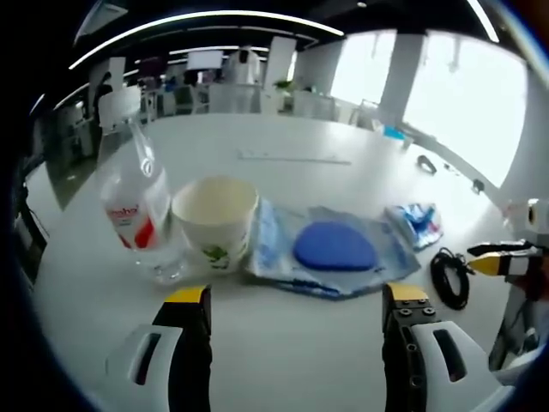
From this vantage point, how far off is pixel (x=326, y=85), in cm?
Estimated at 369.6 cm.
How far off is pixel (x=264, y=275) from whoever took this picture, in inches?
Depth: 6.6 in.
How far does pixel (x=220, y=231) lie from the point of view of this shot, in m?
Its depth is about 0.127 m.
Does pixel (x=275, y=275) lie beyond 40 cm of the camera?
no
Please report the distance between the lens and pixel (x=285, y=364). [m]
About 0.113 m.
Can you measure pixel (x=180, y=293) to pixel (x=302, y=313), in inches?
~4.6 in
